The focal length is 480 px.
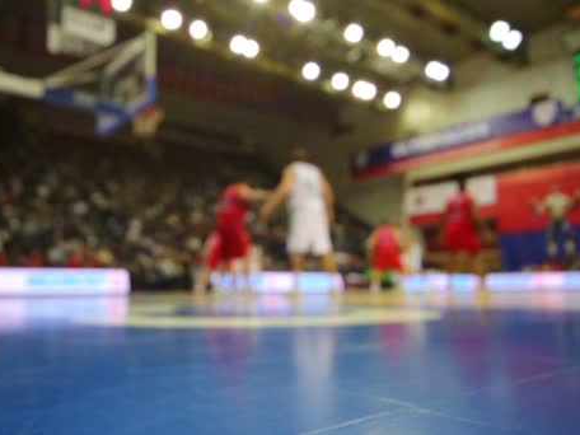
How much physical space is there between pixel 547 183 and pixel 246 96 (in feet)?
31.3

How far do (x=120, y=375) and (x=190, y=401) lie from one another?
373mm

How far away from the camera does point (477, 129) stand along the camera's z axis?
13.4 meters

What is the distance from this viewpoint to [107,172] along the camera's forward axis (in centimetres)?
1542

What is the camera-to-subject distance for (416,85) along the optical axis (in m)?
16.5

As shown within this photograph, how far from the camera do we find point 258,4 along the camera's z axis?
10.1 metres

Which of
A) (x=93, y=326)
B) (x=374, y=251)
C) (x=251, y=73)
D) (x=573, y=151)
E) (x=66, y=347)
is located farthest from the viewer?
(x=251, y=73)

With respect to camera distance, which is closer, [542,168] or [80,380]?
[80,380]

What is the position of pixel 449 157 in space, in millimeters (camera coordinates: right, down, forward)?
(4431, -1686, 13824)

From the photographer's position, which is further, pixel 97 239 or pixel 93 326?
pixel 97 239

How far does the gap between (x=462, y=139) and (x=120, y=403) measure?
45.6 ft

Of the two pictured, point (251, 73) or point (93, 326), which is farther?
point (251, 73)

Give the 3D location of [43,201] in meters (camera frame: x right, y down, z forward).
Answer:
(-6.45, -0.42, 12.26)

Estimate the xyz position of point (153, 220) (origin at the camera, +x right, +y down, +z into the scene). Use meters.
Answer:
(-3.97, 0.09, 13.77)

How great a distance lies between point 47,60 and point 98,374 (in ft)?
51.1

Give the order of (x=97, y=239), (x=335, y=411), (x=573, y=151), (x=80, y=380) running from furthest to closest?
(x=573, y=151) > (x=97, y=239) > (x=80, y=380) > (x=335, y=411)

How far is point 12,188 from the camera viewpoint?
474 inches

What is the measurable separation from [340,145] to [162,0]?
1057 cm

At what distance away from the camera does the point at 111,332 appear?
7.57ft

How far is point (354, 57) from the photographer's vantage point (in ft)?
41.3

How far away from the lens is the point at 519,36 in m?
11.5

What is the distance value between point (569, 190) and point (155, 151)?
13766mm

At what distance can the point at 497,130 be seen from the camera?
1301 centimetres
